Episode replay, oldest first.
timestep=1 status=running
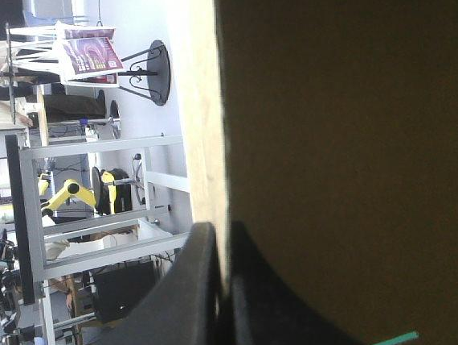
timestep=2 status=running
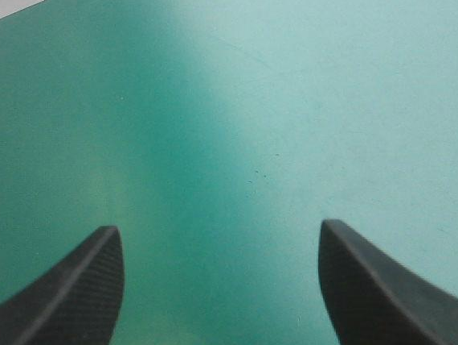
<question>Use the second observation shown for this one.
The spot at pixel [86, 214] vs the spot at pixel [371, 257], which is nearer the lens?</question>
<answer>spot at pixel [371, 257]</answer>
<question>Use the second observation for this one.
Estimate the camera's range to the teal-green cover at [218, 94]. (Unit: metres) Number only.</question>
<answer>0.48</answer>
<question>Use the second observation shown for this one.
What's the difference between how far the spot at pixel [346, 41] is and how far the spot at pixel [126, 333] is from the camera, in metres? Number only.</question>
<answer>0.08</answer>
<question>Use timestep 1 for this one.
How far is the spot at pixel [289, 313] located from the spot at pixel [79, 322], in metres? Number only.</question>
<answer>2.90</answer>
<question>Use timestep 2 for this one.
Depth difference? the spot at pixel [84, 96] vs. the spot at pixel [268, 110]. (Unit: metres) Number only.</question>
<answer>0.07</answer>
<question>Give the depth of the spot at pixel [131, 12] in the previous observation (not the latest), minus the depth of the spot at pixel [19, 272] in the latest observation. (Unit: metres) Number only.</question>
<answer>2.00</answer>
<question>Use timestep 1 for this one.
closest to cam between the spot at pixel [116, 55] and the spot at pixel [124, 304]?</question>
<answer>spot at pixel [116, 55]</answer>
